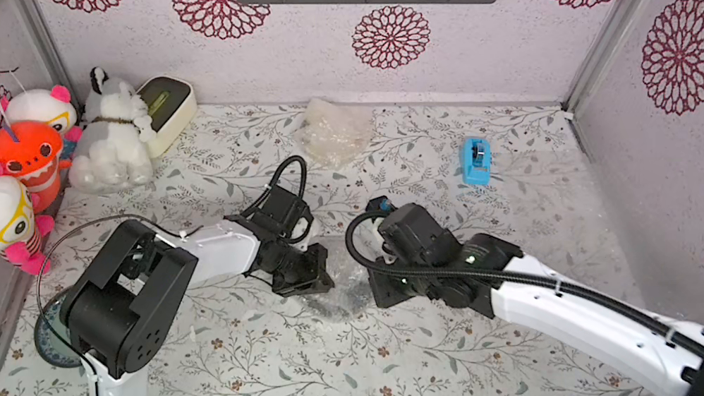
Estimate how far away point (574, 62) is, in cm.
119.6
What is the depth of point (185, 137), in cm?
118.7
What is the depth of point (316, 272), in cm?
83.7
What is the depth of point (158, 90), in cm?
118.8
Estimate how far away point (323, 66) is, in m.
1.21
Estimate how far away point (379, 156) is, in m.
1.15
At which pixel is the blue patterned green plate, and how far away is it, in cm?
(56, 339), 50.8 cm
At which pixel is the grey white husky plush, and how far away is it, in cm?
(117, 126), 102.5 cm
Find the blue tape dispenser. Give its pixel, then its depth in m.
(477, 154), 1.098 m
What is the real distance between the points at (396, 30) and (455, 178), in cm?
34.1
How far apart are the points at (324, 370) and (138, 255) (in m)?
0.44
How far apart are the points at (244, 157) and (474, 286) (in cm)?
67.6
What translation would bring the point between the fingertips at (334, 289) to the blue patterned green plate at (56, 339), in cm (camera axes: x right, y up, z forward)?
-29.4, 5.8, -42.1
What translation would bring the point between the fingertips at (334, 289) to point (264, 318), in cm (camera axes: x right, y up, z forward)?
-12.2, -4.8, -1.1
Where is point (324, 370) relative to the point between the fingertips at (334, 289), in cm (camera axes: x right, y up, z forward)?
-1.9, -11.4, -7.0
